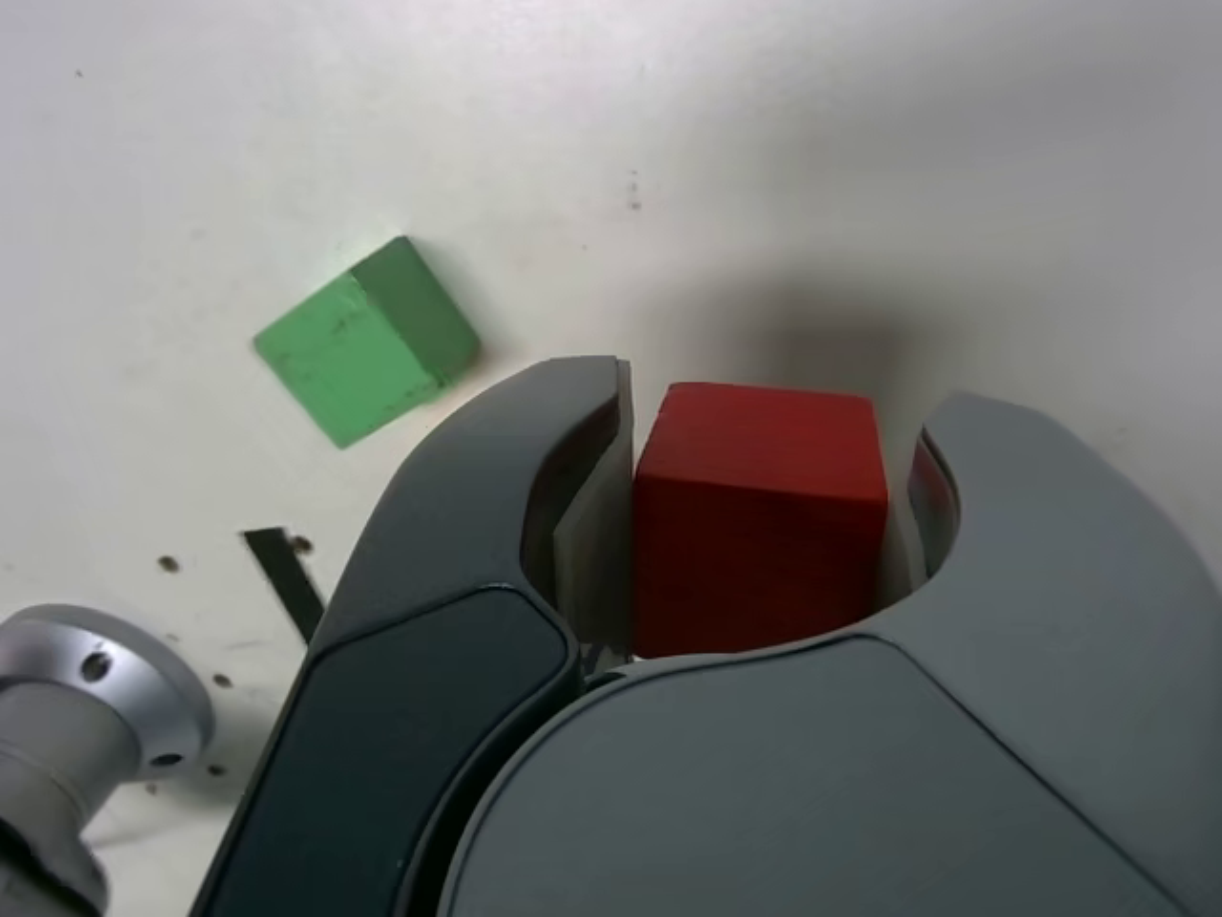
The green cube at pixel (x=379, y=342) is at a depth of 8 inches.
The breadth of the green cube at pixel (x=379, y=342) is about 2 inches.
